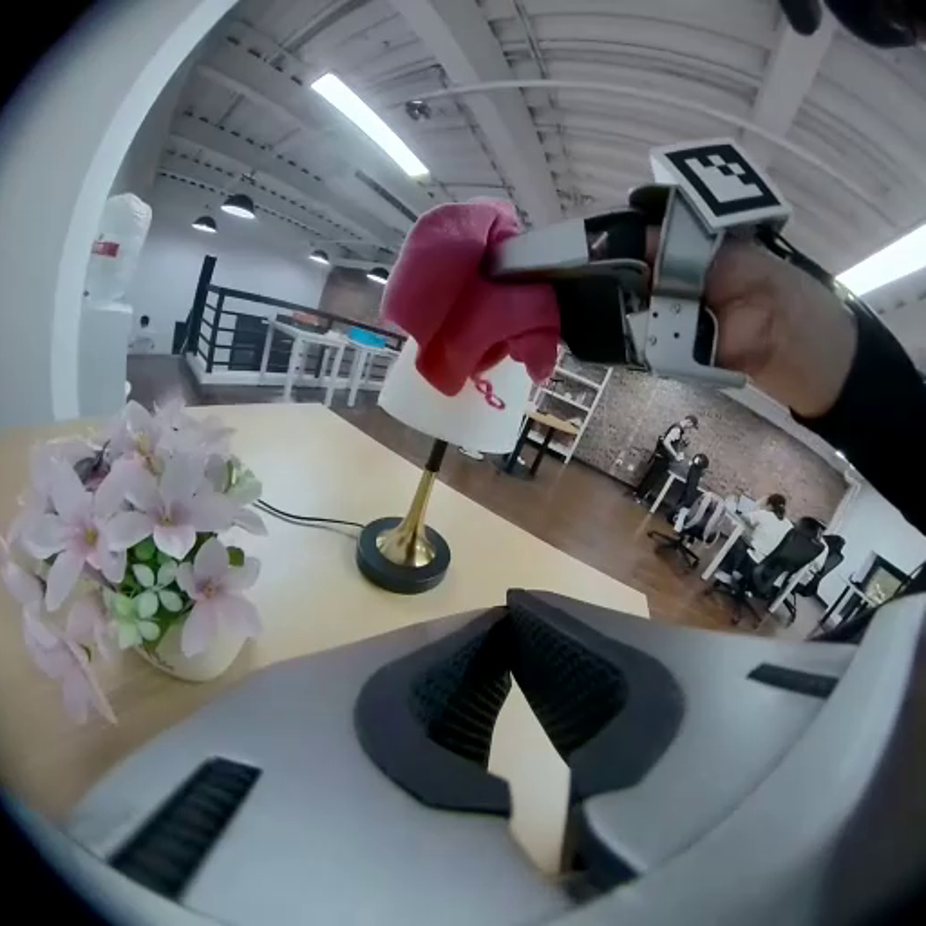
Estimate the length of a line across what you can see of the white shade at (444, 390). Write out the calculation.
Real size ≈ 13.4 cm
Edges: (387, 375), (523, 412)
Apparent size = √((523 − 387)² + (412 − 375)²) = 141 px
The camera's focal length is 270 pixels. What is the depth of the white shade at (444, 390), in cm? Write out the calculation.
Depth = focal length × real size ÷ apparent size = 270 × 13.4 ÷ 141 = 25.7 cm
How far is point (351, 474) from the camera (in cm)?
49.6
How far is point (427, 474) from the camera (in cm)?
31.1
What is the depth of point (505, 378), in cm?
24.6
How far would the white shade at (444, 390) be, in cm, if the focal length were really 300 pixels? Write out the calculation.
Depth = focal length × real size ÷ apparent size = 300 × 13.4 ÷ 141 = 28.5 cm
